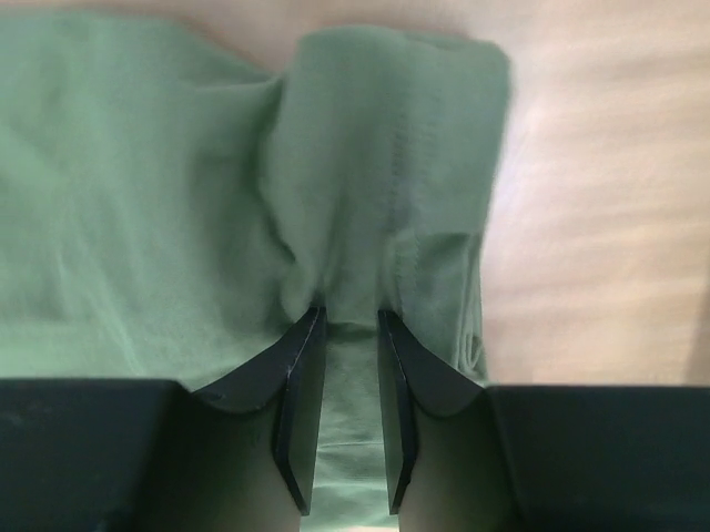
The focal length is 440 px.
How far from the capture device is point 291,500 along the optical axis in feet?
0.284

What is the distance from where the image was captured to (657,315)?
15.7 cm

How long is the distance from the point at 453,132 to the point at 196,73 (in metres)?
0.074

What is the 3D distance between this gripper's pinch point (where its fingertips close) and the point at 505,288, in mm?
55

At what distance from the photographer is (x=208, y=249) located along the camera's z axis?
0.451 ft

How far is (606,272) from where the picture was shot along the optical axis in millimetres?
148

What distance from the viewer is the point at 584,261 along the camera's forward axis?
0.146 metres

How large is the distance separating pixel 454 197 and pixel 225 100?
0.072m

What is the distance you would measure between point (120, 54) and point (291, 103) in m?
0.047

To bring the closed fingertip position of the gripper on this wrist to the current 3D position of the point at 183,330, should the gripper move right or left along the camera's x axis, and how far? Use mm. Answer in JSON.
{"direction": "left", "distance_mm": 57}

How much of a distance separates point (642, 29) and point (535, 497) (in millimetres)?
132

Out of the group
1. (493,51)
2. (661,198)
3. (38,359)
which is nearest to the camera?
(493,51)

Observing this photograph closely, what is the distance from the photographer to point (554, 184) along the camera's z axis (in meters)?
0.134

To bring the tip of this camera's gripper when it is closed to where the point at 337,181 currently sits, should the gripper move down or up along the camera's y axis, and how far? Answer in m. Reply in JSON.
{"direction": "up", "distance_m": 0.043}

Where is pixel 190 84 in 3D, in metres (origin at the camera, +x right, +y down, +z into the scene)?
(-0.046, -0.050, 0.119)

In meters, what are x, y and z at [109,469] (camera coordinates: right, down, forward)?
(-0.018, 0.015, 0.031)

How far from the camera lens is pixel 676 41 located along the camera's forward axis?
0.116 m

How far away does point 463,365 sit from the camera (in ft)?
0.498

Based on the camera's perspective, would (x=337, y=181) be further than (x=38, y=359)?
No

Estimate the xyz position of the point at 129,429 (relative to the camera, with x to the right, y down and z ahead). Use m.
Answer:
(-0.017, 0.012, 0.033)

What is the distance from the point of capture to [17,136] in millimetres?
125

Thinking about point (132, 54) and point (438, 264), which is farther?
point (438, 264)

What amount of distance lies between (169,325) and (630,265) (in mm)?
159

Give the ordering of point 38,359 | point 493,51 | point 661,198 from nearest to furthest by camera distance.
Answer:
point 493,51 → point 661,198 → point 38,359

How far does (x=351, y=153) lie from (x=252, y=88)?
33mm

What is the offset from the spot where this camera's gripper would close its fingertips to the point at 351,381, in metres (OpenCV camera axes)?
(0.001, 0.024, 0.008)

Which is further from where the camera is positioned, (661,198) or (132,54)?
(661,198)
